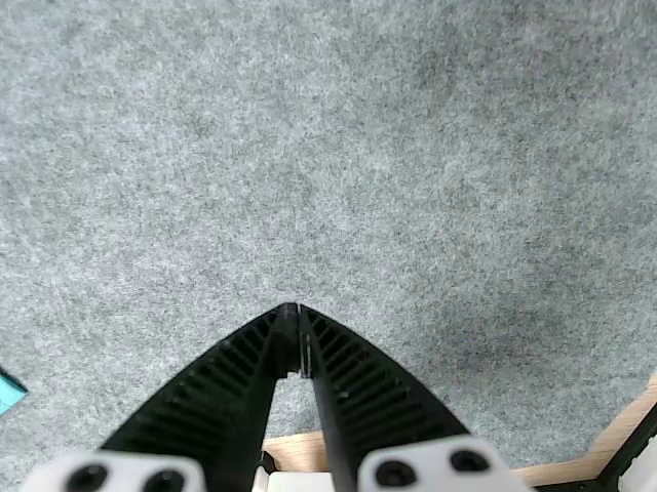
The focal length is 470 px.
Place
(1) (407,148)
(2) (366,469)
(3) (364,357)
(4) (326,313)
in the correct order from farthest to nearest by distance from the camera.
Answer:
(4) (326,313) → (1) (407,148) → (3) (364,357) → (2) (366,469)

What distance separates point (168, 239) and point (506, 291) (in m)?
0.164

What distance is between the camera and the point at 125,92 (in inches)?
7.71

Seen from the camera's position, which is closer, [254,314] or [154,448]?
[154,448]

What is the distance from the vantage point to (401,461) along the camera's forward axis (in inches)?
2.91

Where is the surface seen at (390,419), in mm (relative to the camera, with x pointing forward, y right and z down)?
(87, 14, 34)

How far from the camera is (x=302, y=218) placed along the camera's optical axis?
0.706 feet

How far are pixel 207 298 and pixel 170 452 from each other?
151mm

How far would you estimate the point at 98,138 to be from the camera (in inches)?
7.98

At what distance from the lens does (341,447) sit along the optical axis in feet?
0.275

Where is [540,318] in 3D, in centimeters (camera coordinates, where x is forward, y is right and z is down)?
(23.2, 11.1, 3.9)

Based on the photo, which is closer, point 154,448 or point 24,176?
point 154,448

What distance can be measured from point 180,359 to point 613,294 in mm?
217

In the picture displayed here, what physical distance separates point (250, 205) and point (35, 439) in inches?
7.36

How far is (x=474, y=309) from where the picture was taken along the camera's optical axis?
23.1 cm

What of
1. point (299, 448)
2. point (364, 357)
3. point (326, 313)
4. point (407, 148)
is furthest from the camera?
point (299, 448)

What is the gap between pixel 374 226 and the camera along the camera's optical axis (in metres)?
0.216

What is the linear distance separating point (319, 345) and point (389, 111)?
12.1 cm

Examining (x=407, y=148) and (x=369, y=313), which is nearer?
(x=407, y=148)

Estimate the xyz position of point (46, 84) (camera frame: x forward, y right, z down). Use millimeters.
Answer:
(195, -112, -65)

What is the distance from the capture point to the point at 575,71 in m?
0.192

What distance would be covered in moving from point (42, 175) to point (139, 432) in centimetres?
16.5

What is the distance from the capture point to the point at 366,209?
8.41 inches
